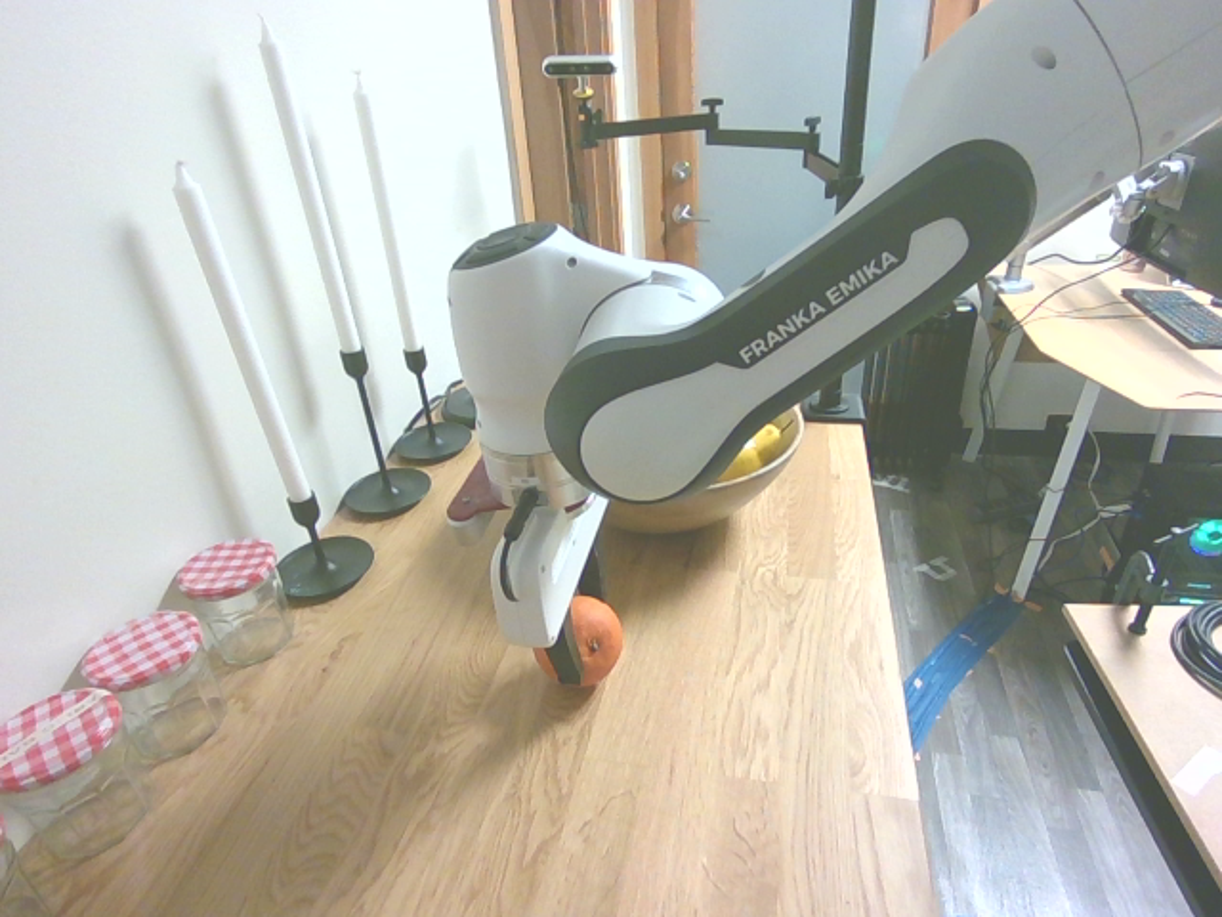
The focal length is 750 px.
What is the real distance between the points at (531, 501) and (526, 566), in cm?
4.6
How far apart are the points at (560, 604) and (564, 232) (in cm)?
24.7
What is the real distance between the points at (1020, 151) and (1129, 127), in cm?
5.5
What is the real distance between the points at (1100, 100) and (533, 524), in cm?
37.6
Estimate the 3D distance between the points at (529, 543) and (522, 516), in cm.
1.8
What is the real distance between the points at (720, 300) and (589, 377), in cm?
13.1
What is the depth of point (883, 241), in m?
0.332
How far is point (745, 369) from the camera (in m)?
0.359
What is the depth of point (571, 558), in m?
0.544
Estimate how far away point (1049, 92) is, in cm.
32.8
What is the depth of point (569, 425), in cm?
38.4
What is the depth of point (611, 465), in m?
0.379
